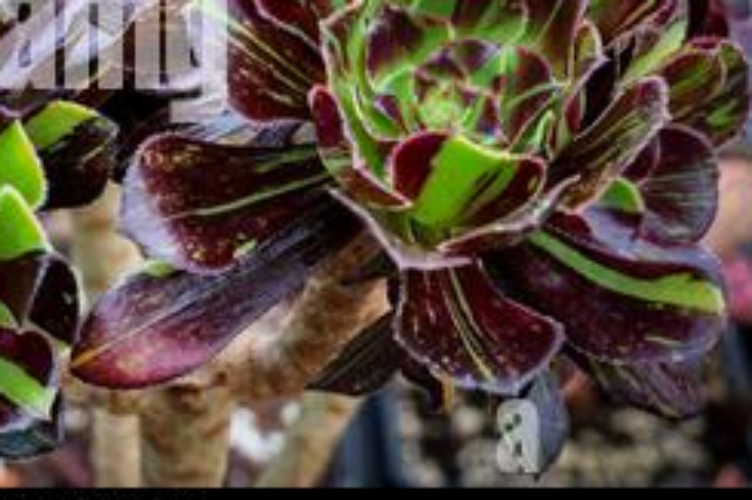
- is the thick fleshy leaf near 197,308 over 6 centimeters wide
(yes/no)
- No.
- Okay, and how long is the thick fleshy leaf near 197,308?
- Approximately 8.9 centimeters.
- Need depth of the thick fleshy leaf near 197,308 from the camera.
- Approximately 70.1 centimeters.
